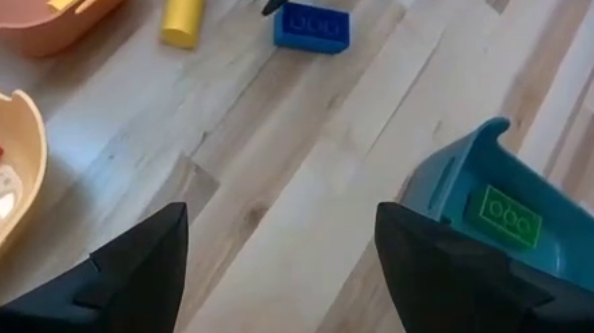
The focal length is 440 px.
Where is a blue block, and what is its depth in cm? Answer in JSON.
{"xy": [284, 26], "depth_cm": 37.0}
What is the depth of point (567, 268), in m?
0.409
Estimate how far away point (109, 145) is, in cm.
32.7
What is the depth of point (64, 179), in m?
0.313
